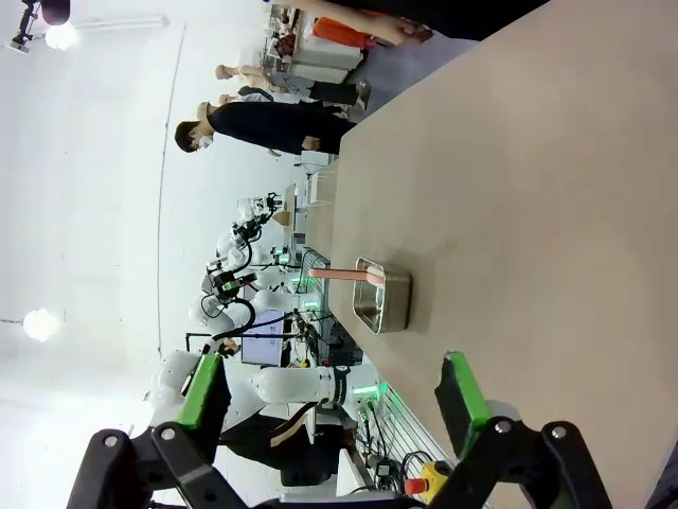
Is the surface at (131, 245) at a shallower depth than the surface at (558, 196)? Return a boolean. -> false
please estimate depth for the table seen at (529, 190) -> From the look of it, the table seen at (529, 190) is 38.9cm from the camera.
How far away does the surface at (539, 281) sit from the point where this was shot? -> From the viewpoint of this photo, the surface at (539, 281) is 36.8cm away.
